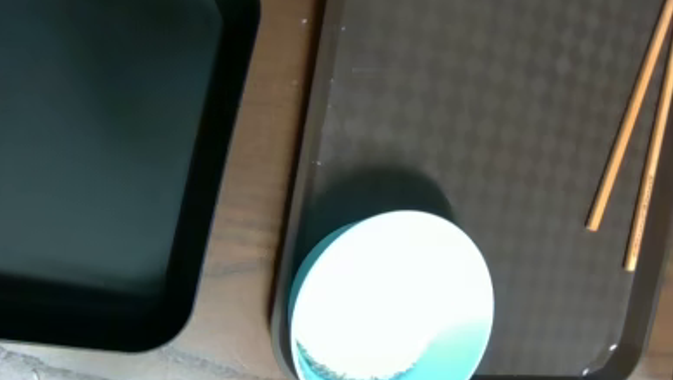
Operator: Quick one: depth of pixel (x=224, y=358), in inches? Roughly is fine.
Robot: 12 in
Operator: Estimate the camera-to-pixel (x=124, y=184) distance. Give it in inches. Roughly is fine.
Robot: 11 in
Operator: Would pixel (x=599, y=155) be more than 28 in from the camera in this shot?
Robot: no
